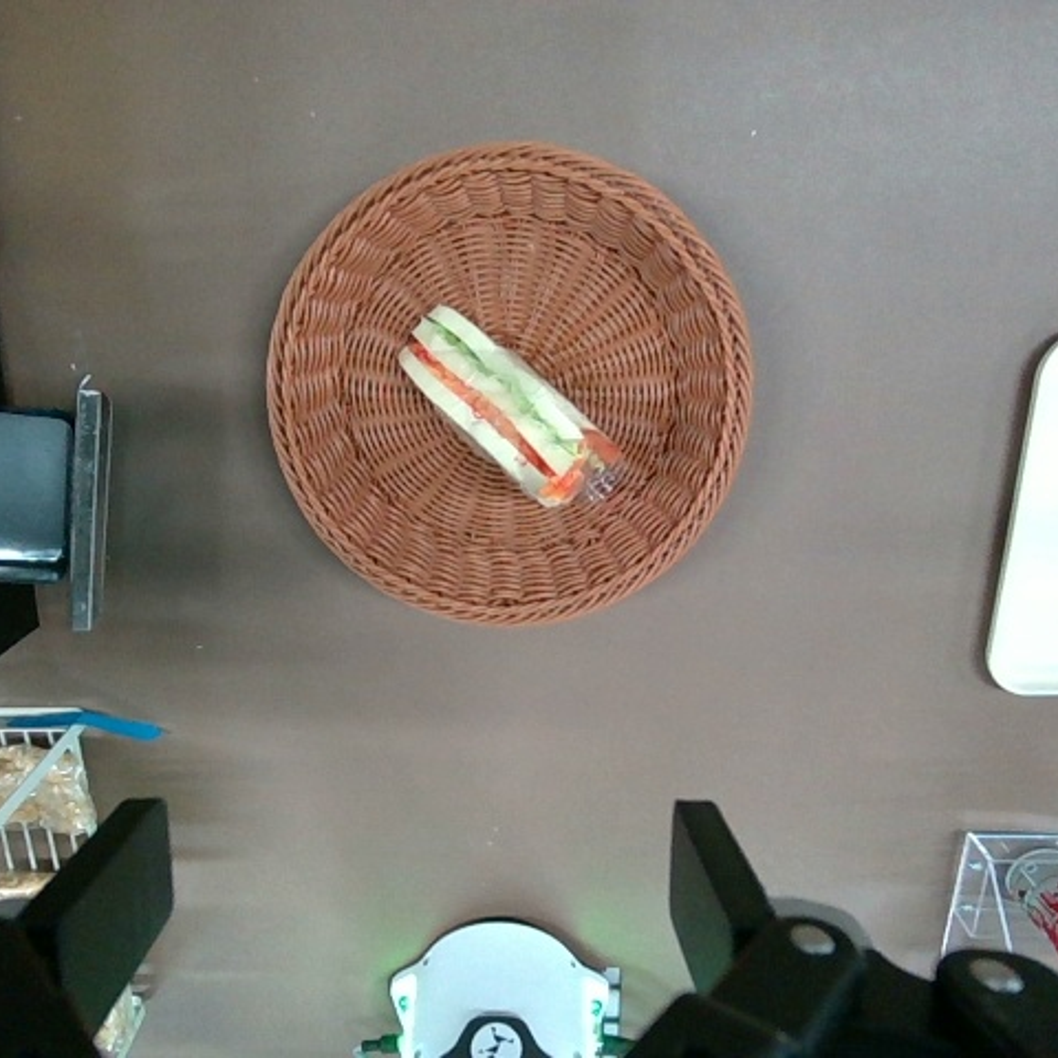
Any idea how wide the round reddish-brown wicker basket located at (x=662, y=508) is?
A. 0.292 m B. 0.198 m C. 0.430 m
A
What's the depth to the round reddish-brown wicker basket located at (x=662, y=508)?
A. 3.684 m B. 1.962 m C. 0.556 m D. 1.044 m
C
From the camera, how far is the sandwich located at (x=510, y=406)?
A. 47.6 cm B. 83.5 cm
A
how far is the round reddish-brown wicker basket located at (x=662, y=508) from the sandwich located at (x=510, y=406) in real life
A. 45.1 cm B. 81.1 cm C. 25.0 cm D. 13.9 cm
D
